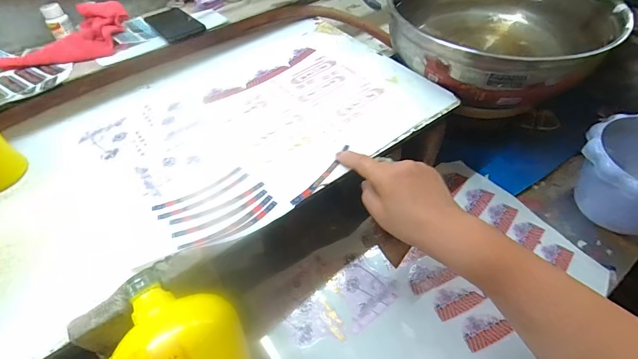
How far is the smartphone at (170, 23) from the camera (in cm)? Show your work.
Edges: (143, 17), (206, 30)
Actual span parallel to the image plane ~ 12.8 cm
Span in pixels = sqrt((206 - 143)**2 + (30 - 17)**2) = 64 px
Focal length ~ 350 px
Depth = focal length * actual span / span in pixels = 350 * 12.8 / 64 = 70.0 cm
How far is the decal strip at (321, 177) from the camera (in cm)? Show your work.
Edges: (348, 148), (293, 205)
Actual span parallel to the image plane ~ 9.5 cm
Span in pixels = sqrt((348 - 293)**2 + (205 - 148)**2) = 79 px
Depth = focal length * actual span / span in pixels = 350 * 9.5 / 79 = 42.1 cm
